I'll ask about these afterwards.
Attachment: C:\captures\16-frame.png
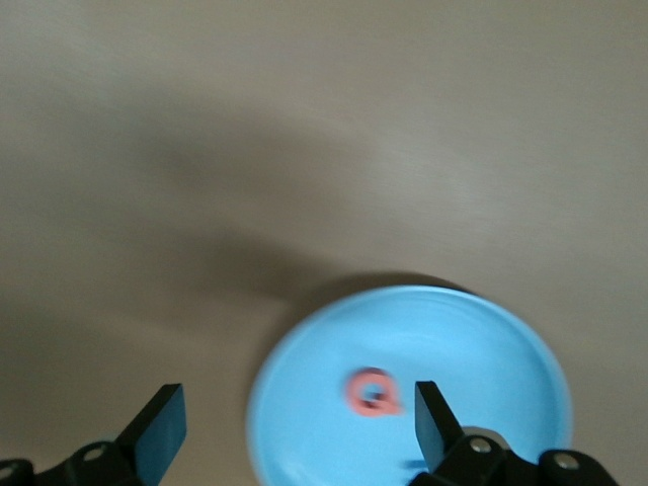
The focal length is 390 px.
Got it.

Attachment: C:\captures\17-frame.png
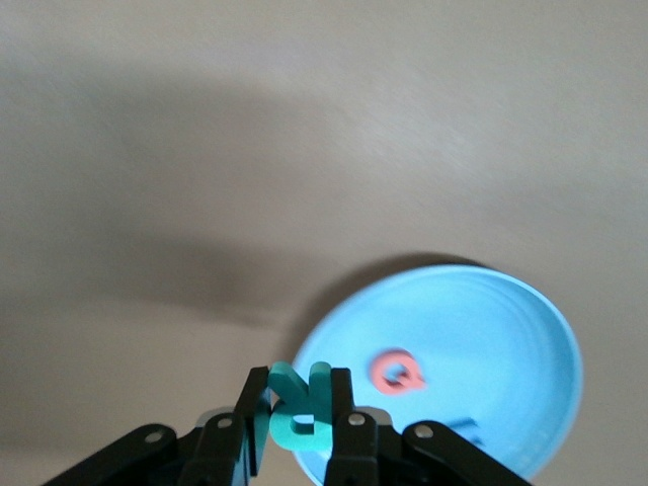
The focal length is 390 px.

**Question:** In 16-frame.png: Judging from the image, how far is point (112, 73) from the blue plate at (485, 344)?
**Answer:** around 28 centimetres

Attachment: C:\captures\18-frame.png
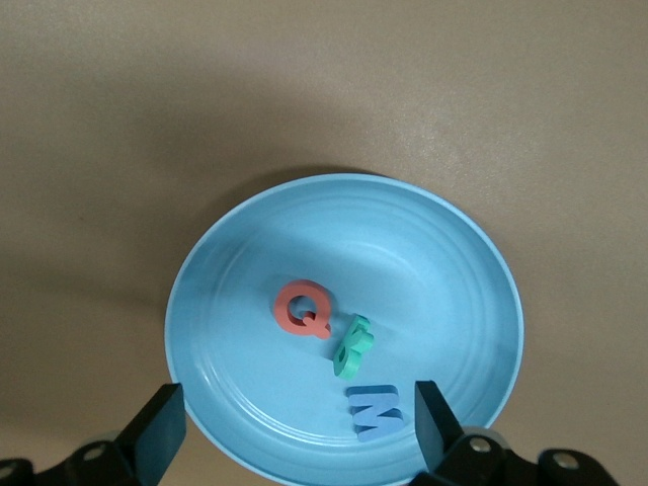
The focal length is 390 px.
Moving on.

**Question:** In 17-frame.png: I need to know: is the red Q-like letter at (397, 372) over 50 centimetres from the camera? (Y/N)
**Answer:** N

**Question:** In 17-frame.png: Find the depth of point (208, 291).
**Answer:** around 25 centimetres

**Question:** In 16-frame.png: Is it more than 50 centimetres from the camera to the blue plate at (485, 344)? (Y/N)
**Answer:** N

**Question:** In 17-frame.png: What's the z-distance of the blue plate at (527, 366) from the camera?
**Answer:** around 27 centimetres

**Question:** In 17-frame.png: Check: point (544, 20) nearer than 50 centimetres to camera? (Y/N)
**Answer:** Y

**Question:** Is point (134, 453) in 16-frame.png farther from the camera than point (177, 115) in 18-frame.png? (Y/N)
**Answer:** N

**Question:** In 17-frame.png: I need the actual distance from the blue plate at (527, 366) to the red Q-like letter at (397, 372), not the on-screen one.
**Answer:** around 9 centimetres

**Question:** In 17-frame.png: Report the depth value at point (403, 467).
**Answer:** around 10 centimetres

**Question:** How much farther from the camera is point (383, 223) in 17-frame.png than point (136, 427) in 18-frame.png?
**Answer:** 13 centimetres

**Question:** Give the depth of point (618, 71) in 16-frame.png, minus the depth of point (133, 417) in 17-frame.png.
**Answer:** -4 centimetres

